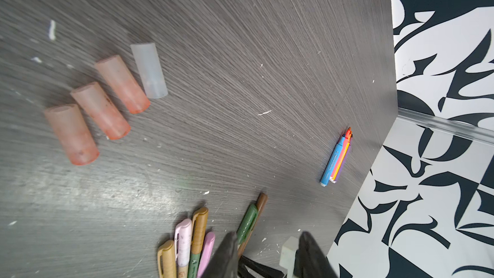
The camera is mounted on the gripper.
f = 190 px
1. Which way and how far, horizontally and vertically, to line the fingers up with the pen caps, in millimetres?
Correction is 98 mm to the left and 59 mm up.
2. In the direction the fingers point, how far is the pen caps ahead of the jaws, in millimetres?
Around 69 mm forward.
